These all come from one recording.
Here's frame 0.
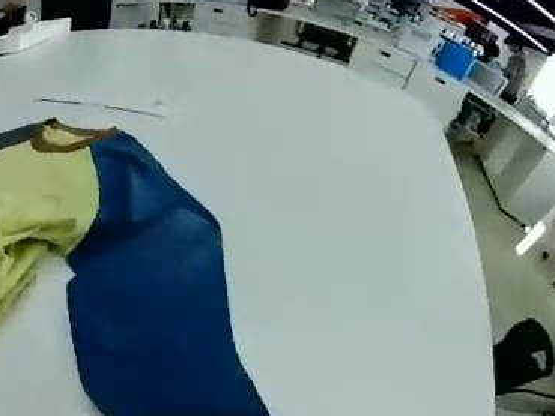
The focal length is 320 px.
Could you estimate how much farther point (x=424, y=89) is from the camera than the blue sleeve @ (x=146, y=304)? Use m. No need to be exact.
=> Roughly 1.74 m.
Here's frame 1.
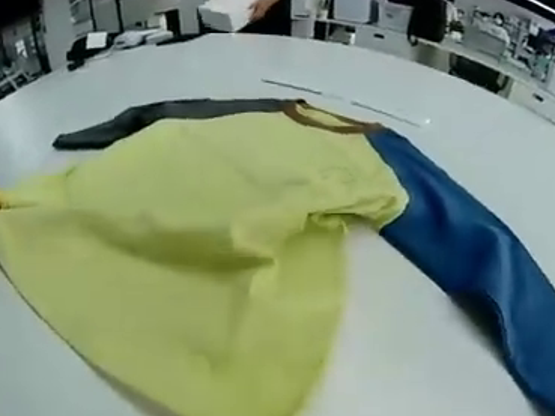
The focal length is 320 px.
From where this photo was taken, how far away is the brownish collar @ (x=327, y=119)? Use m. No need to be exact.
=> Roughly 0.41 m.
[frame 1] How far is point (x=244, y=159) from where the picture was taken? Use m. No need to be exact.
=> Roughly 0.32 m.
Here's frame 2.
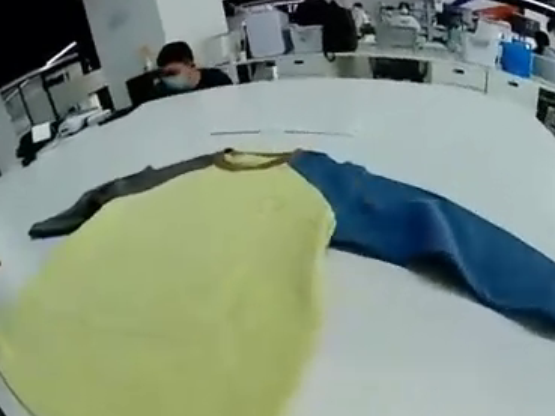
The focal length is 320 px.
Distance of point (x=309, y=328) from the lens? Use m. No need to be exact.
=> Roughly 0.20 m.
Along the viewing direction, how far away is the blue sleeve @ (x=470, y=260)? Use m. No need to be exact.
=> Roughly 0.23 m.
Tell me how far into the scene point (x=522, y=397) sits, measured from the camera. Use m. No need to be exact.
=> Roughly 0.13 m.
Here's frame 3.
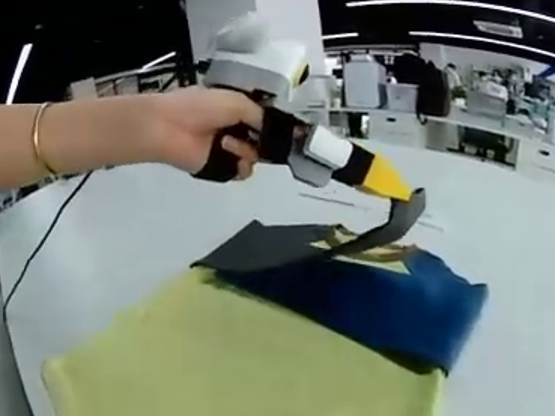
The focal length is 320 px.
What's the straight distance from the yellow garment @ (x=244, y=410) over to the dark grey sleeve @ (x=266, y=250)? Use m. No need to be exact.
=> Roughly 0.25 m.
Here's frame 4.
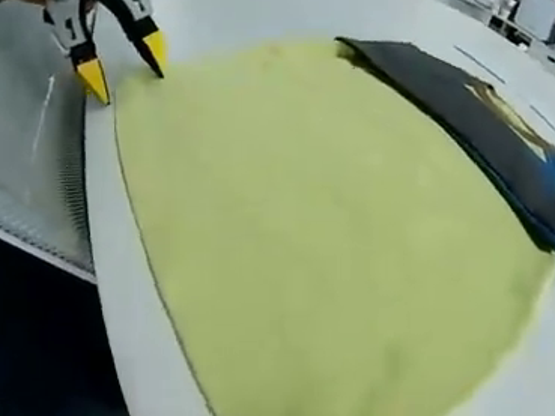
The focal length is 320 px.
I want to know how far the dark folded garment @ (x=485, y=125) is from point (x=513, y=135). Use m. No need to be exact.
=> Roughly 0.04 m.
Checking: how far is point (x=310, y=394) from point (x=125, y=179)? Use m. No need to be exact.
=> Roughly 0.17 m.
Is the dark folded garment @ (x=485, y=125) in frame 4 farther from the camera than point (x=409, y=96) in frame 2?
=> No.
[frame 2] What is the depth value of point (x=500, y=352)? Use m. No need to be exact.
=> Roughly 0.16 m.
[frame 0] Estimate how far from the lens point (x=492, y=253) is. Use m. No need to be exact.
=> Roughly 1.74 m.
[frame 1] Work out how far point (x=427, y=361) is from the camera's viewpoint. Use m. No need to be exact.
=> Roughly 0.16 m.
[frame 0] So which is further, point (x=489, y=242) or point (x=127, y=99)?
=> Point (x=489, y=242).
